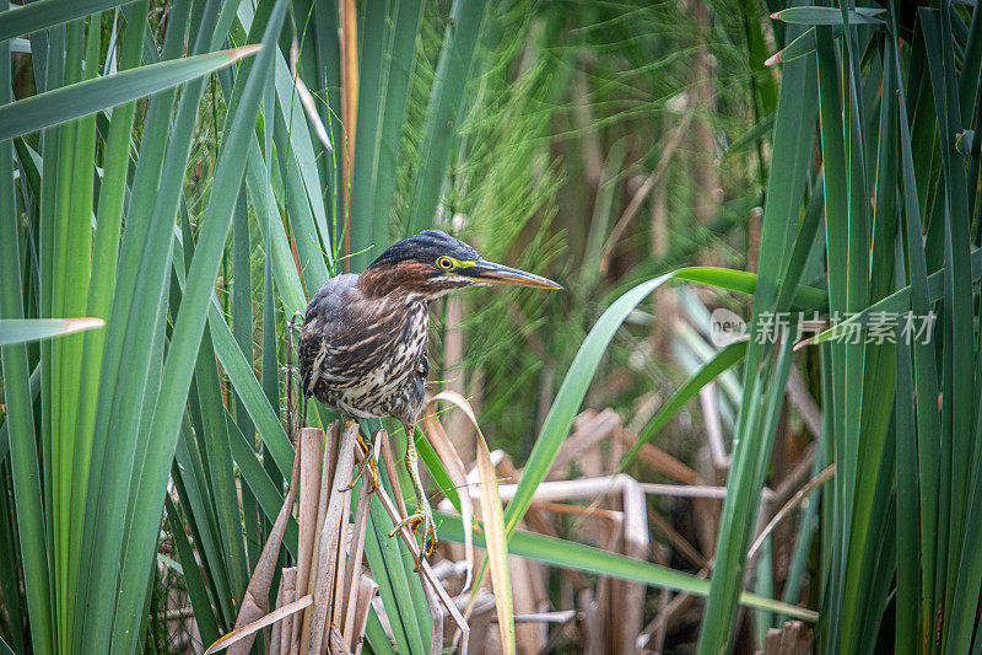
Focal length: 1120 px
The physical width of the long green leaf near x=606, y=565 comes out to 1.2 centimeters.
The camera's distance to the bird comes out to 72.1 centimeters.
